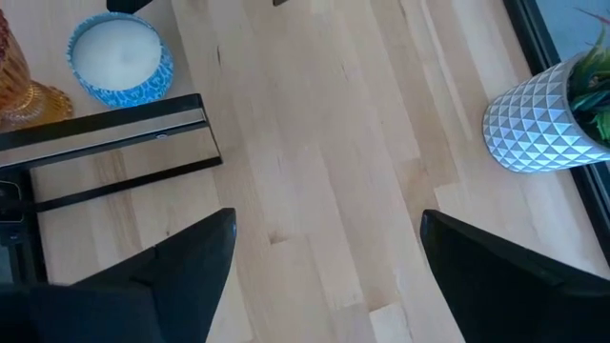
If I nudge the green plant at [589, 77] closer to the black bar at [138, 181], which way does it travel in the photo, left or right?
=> left
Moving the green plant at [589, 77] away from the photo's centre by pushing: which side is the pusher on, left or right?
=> left
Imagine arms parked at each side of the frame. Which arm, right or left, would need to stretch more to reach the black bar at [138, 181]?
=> right
